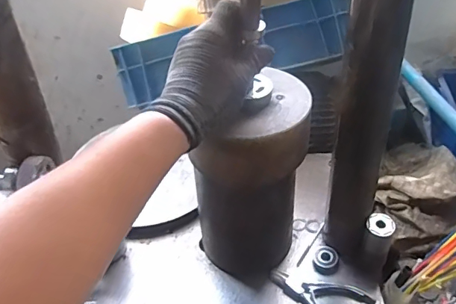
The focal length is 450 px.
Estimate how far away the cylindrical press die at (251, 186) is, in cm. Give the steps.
Endpoints: (271, 67), (233, 277)
Physical size ~ 27.6 cm
Size in pixels = sqrt((271 - 233)**2 + (277 - 67)**2) = 213 px
Depth = focal length * physical size / size in pixels = 450 * 27.6 / 213 = 58.3 cm
